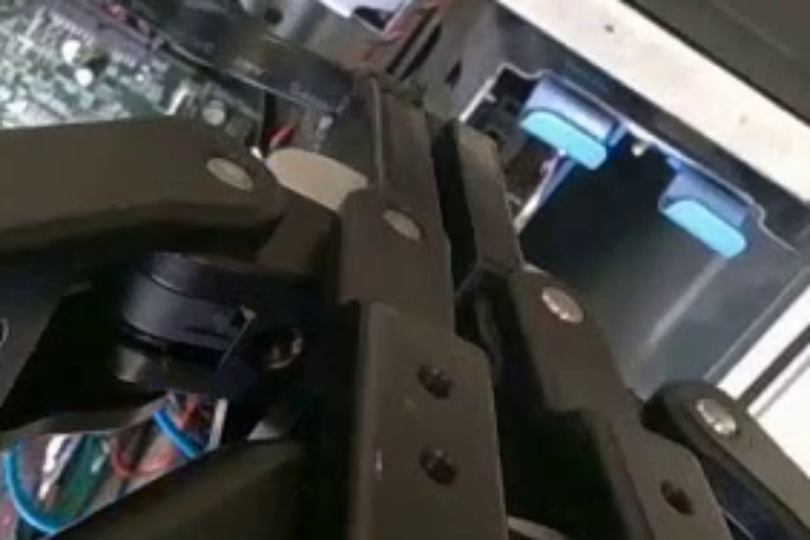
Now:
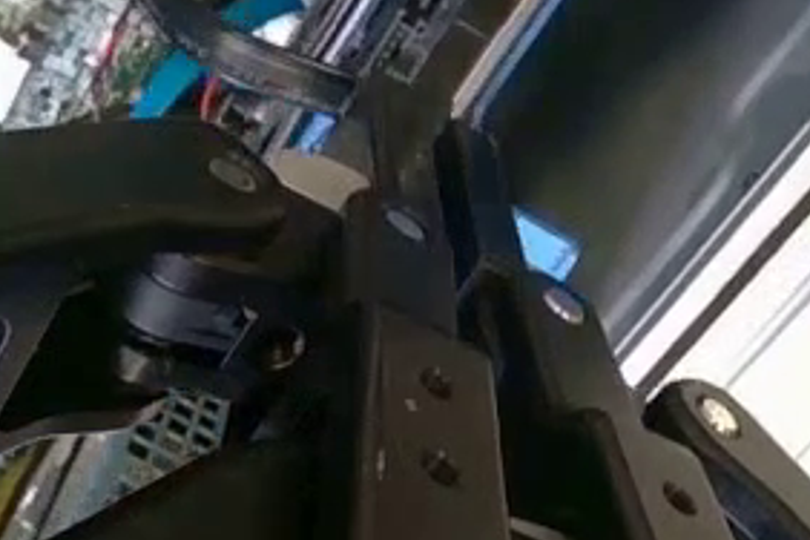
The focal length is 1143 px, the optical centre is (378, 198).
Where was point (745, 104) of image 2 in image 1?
[658, 338]
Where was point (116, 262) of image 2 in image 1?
on the gripper
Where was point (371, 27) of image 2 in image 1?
hidden
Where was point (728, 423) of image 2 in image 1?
on the gripper
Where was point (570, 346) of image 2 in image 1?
on the gripper
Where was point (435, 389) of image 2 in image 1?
on the gripper
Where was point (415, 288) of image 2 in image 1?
on the gripper
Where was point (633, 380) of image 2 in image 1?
out of view
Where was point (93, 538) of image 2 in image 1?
on the gripper
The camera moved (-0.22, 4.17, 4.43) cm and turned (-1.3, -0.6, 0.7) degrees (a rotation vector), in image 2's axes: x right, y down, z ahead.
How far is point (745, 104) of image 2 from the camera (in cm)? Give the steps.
Match in image 1: (658, 338)
Lens distortion: small
Corrected for the turn = (658, 338) rotated by (1.3, 0.6, -0.7) degrees = (672, 309)
Disparity in y = 309 - 104 = 205 px
Pixels from centre = 309 - 198 = 111 px
Depth = (focal length * move down - pixels from centre * move ahead) / disparity = (1143 * 4.17 - 111 * 4.43) / 205 = (4766.31 - 491.73) / 205 = 4274.58 / 205 = 20.9 cm
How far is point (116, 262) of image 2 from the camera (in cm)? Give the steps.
Match in image 1: it moves with the camera, so can't triangulate
Depth ~ 10.0 cm
